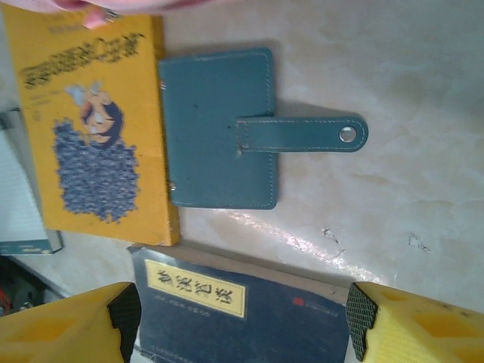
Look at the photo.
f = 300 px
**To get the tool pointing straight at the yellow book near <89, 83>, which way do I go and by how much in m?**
Needs 0.12m to the left and 0.04m up to point at the yellow book near <89, 83>.

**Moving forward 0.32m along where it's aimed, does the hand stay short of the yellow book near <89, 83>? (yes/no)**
No

